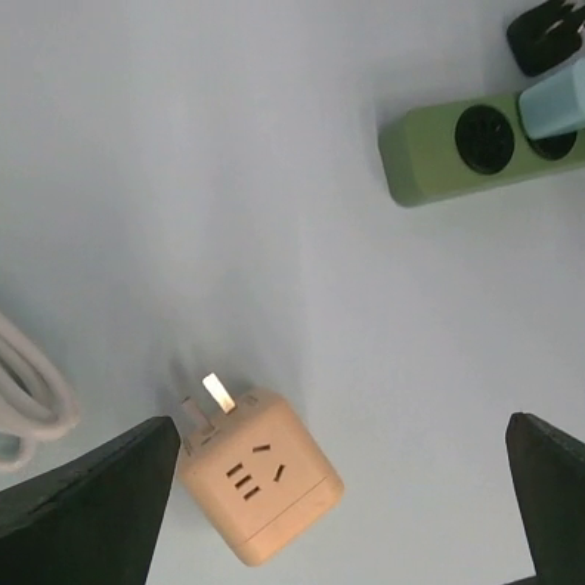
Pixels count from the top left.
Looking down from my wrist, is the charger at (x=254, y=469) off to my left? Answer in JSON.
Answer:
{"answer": true}
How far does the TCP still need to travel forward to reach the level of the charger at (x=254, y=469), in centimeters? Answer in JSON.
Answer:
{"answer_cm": 4}
